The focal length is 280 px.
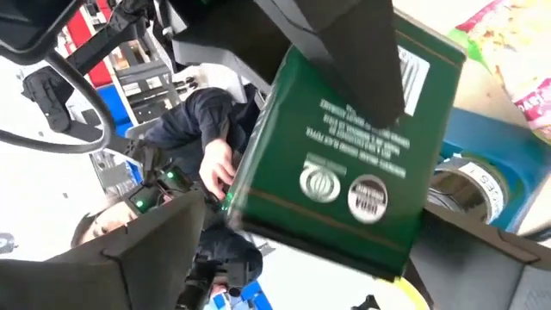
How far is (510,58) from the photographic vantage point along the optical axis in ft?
0.545

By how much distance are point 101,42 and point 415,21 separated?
73.8 centimetres

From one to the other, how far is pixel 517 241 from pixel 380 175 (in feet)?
0.116

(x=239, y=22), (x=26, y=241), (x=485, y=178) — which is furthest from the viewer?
(x=26, y=241)

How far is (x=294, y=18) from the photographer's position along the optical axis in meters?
0.071

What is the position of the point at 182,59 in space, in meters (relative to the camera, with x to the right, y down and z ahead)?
(-0.041, -0.043, 0.124)

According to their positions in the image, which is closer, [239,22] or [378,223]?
[378,223]

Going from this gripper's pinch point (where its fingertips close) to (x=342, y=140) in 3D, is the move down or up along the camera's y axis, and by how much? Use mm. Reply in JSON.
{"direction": "up", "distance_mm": 23}

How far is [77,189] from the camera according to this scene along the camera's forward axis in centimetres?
280.1

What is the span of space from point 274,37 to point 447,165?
13.9 centimetres

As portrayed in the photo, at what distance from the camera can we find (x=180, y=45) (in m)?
0.112

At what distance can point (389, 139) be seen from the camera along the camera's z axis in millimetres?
87

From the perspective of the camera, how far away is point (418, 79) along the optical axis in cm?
9.1

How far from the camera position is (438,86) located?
0.092 meters

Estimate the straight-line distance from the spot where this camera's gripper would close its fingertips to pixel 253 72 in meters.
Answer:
0.055

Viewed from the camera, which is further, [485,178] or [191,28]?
[485,178]

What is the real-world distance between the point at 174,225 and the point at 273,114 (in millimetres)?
43

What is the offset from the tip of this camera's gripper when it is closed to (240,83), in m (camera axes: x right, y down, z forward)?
(-0.108, -0.220, 0.669)

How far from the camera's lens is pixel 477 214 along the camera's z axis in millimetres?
158

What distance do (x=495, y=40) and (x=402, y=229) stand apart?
0.521 ft

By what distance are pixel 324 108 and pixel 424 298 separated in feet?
0.702

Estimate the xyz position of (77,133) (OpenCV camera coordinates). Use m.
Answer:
(-0.485, -0.053, 0.677)

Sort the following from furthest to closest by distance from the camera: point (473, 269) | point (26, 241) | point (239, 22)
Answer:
point (26, 241), point (239, 22), point (473, 269)

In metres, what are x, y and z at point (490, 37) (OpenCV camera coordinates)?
(0.134, -0.074, 0.173)

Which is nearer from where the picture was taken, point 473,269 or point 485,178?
point 473,269

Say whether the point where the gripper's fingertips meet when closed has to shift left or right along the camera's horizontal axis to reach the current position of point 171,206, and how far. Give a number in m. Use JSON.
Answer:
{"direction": "left", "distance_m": 0.044}

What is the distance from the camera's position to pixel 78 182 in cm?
281.3
